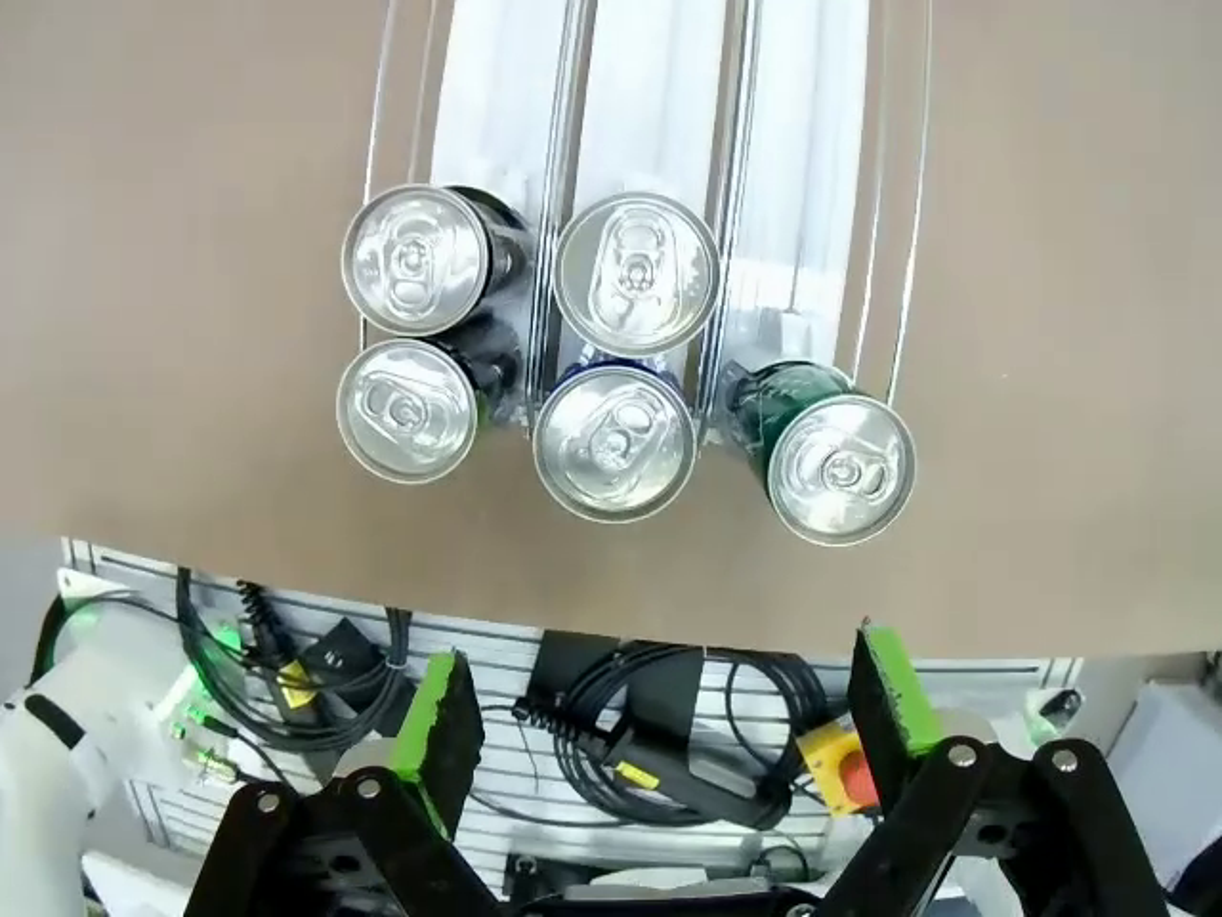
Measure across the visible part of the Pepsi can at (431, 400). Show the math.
True size ≈ 4.7 cm
Opposite edges: (416, 340), (450, 472)
Size in pixels = √((450 - 416)² + (472 - 340)²) = 136 px
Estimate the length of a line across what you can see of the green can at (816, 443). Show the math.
True size ≈ 4.7 cm
Opposite edges: (759, 477), (881, 405)
Size in pixels = √((881 - 759)² + (477 - 405)²) = 142 px
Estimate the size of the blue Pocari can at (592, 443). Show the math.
True size ≈ 5.1 cm
Opposite edges: (533, 443), (694, 443)
Size in pixels = 694 - 533 = 161 px
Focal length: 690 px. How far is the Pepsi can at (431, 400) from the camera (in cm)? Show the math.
Distance from the camera = focal length · true size / size in pixels = 690 · 4.7 / 136 = 23.8 cm
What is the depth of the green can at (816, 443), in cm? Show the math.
Distance from the camera = focal length · true size / size in pixels = 690 · 4.7 / 142 = 22.8 cm
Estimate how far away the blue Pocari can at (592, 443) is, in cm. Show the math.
Distance from the camera = focal length · true size / size in pixels = 690 · 5.1 / 161 = 21.9 cm
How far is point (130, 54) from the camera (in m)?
0.298
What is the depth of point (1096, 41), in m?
0.285
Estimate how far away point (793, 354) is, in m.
0.326
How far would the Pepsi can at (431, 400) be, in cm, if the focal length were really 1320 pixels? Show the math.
Distance from the camera = focal length · true size / size in pixels = 1320 · 4.7 / 136 = 45.6 cm
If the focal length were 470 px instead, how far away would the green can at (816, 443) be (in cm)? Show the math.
Distance from the camera = focal length · true size / size in pixels = 470 · 4.7 / 142 = 15.6 cm
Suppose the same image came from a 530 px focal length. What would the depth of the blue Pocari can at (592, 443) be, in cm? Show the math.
Distance from the camera = focal length · true size / size in pixels = 530 · 5.1 / 161 = 16.8 cm
